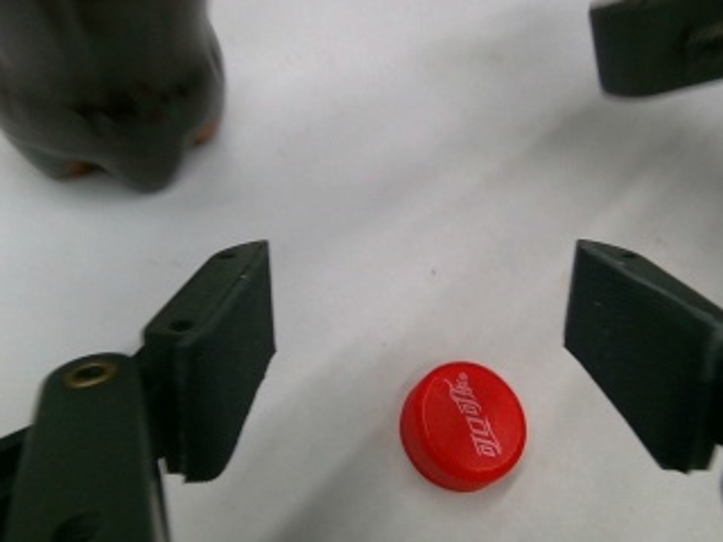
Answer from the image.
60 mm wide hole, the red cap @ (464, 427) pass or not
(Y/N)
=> Y.
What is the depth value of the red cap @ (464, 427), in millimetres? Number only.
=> 119
